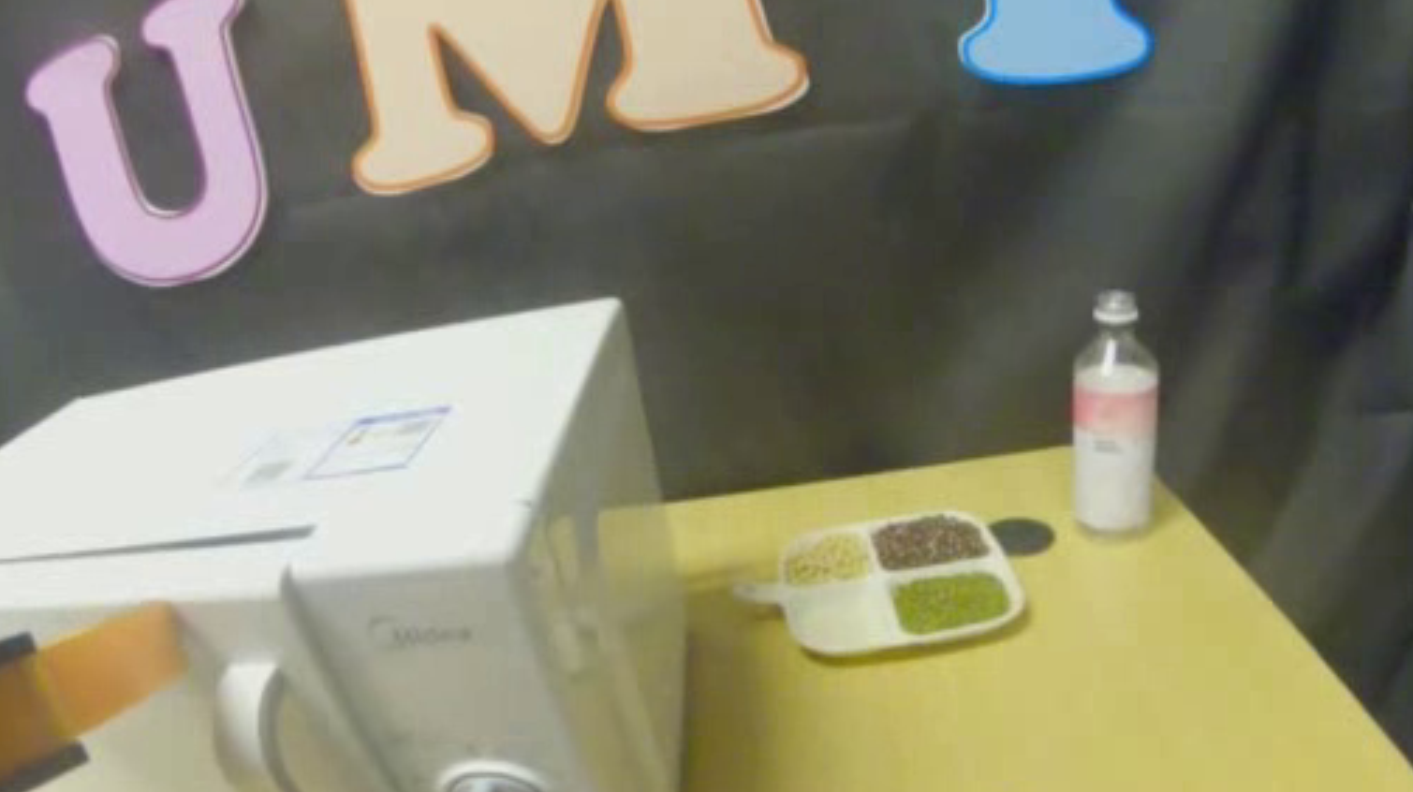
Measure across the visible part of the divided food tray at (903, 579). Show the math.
Physical span ≈ 15.9 cm
Opposite edges: (773, 606), (1008, 565)
Apparent span = sqrt((1008 - 773)^2 + (606 - 565)^2) = 239 px
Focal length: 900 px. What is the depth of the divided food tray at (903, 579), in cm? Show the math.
Distance from the camera = focal length * physical span / apparent span = 900 * 15.9 / 239 = 59.9 cm
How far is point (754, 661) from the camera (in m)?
0.544
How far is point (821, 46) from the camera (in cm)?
58.4
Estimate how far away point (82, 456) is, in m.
0.400
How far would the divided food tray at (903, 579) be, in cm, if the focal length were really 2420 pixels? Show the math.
Distance from the camera = focal length * physical span / apparent span = 2420 * 15.9 / 239 = 161.0 cm
